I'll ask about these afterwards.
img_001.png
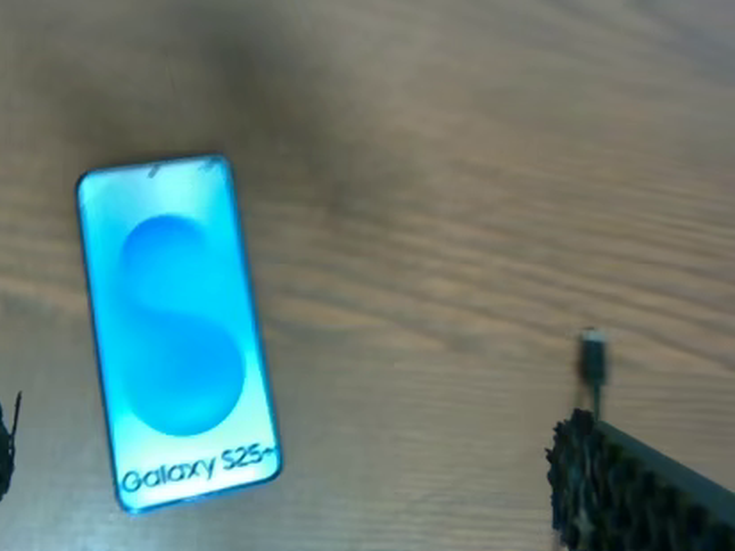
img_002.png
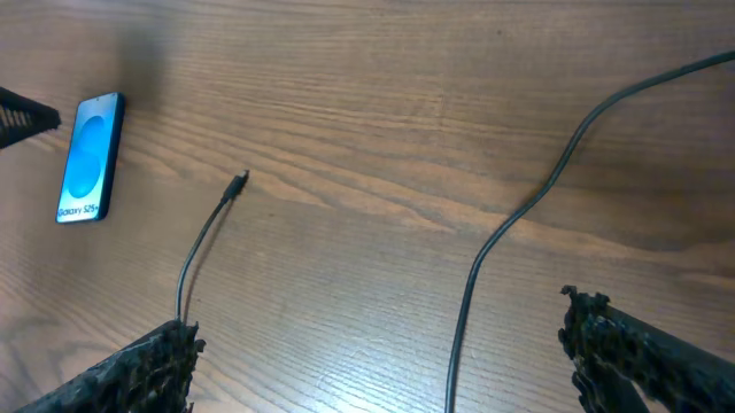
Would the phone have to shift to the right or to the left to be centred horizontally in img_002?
Right
